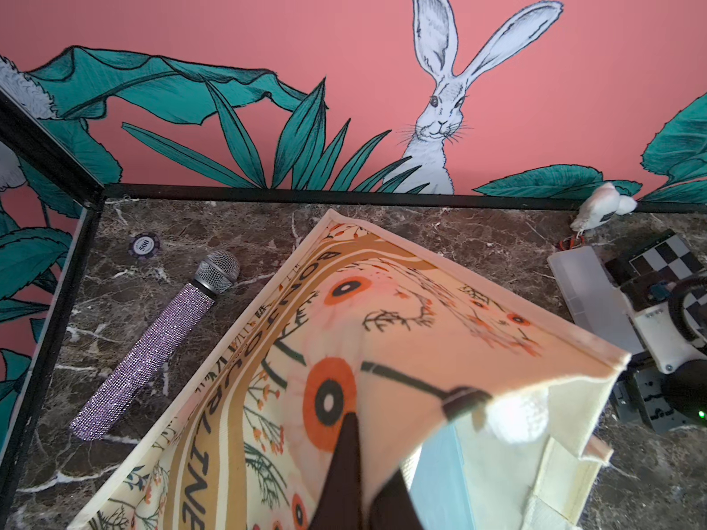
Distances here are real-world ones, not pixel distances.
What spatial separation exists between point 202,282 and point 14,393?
0.275 metres

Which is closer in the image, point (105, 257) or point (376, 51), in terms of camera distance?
point (376, 51)

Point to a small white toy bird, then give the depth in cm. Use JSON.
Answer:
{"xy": [603, 211], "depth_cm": 48.4}

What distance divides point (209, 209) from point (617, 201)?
668mm

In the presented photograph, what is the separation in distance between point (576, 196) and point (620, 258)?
0.149 m

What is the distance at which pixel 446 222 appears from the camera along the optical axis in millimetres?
512

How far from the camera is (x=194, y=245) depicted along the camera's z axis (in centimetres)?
45.7

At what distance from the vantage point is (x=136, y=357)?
14.33 inches

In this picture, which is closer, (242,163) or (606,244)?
(242,163)

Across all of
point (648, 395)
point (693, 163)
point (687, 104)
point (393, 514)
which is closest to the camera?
point (393, 514)

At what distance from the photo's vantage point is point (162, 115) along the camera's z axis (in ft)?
1.278

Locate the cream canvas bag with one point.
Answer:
[360, 300]

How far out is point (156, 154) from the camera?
44.7 centimetres

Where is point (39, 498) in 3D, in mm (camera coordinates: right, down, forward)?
(-339, 237, 341)

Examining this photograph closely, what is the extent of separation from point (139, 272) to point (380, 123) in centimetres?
39.5

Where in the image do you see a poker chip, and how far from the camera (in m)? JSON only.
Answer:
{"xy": [144, 246], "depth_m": 0.448}

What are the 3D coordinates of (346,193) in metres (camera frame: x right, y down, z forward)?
(-0.013, -0.120, 0.531)

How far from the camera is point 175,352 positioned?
40.4 centimetres

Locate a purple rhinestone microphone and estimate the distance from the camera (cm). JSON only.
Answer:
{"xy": [156, 344], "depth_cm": 37.2}

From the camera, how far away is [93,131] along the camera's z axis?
1.335ft

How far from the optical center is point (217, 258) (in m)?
0.404
